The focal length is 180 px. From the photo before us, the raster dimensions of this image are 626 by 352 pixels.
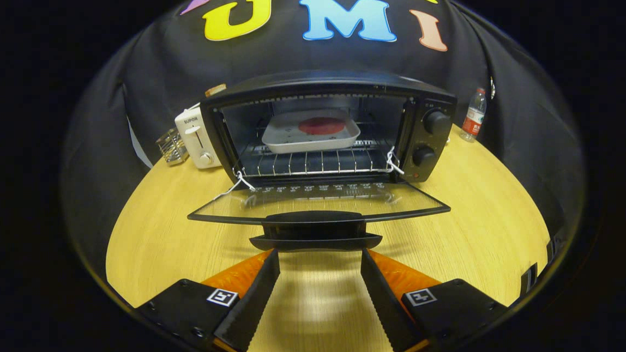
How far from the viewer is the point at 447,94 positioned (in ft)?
0.478

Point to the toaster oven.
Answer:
(327,131)

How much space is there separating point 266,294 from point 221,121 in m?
0.208

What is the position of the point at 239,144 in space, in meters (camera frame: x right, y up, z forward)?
(-0.106, 0.053, 0.233)

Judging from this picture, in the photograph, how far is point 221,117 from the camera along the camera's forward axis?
0.179 metres

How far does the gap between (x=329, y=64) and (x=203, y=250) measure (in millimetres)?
708

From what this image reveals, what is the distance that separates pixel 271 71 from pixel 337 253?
671mm

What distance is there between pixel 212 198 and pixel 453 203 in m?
0.426

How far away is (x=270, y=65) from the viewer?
0.507 meters

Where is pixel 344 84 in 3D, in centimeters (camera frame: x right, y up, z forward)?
(2.9, 10.3, 14.7)

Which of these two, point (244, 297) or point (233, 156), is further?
point (233, 156)

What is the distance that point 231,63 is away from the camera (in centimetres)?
47.5

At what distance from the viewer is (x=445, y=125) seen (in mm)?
173

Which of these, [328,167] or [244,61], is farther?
[244,61]

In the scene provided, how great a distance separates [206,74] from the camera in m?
0.482

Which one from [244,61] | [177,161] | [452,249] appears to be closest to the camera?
[452,249]

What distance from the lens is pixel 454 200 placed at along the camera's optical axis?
23.1 centimetres

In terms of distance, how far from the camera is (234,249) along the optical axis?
0.642 feet
